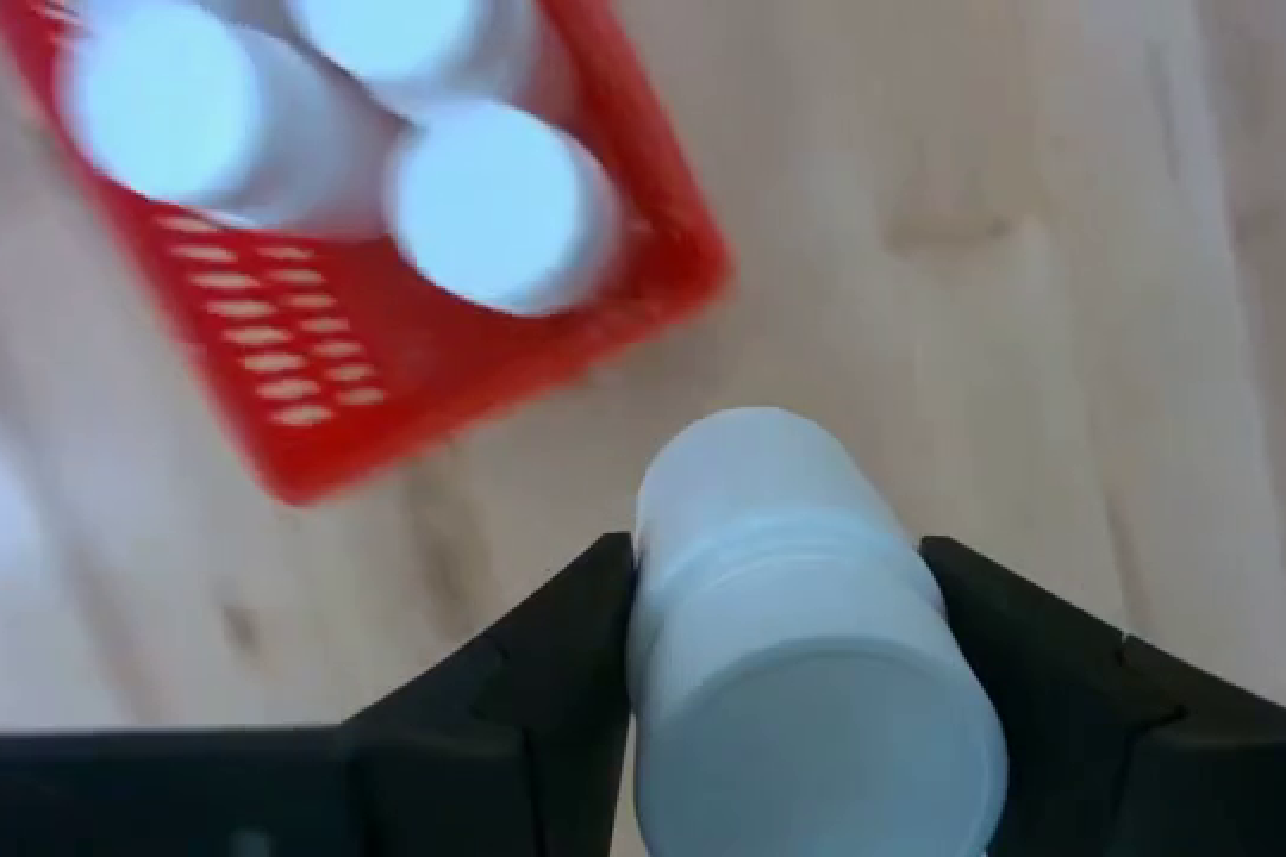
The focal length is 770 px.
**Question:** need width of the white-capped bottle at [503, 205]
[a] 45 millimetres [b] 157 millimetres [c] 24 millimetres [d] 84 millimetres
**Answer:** a

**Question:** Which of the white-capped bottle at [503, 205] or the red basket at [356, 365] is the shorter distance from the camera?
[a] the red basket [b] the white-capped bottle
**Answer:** b

